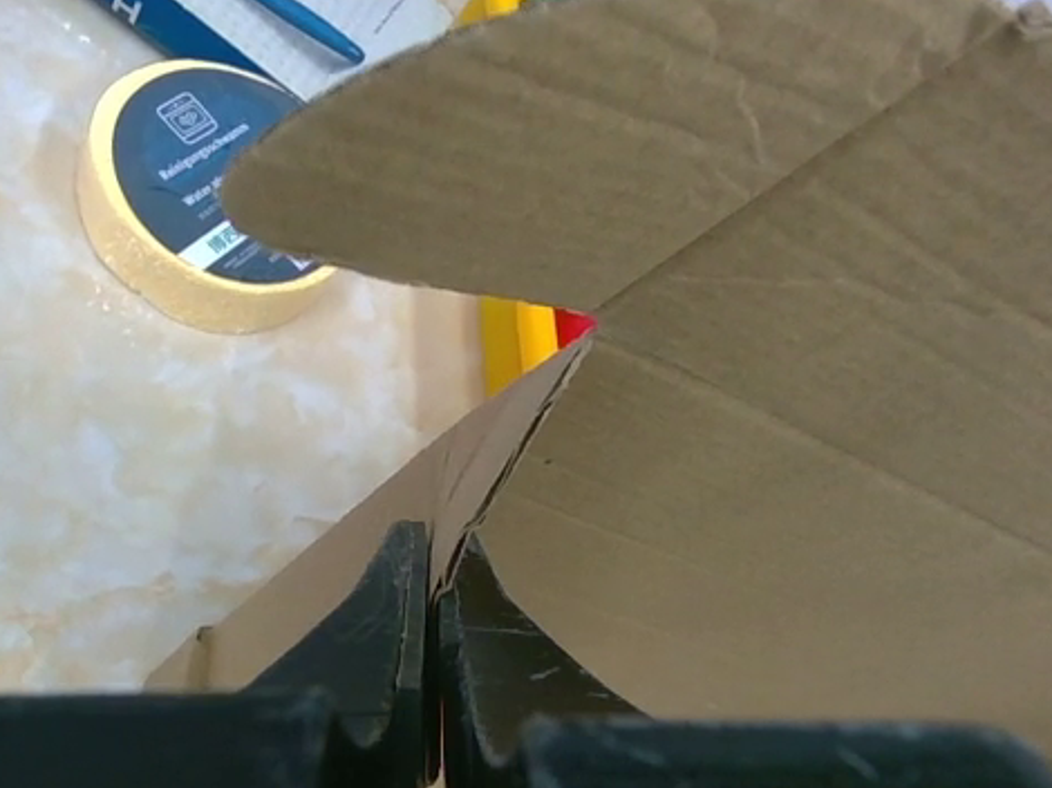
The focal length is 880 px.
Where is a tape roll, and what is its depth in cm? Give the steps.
Position in the image: (166, 128)
Edge pixels: (172, 60), (223, 331)
Size in pixels = sqrt((223 - 172)^2 + (331 - 60)^2) = 276 px
True size ≈ 10.7 cm
Distance = focal length * true size / size in pixels = 880 * 10.7 / 276 = 34.1 cm
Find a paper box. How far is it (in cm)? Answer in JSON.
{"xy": [755, 399], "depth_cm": 13.1}
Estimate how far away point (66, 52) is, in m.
0.361
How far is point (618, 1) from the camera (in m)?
0.078
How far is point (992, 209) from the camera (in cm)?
9.7
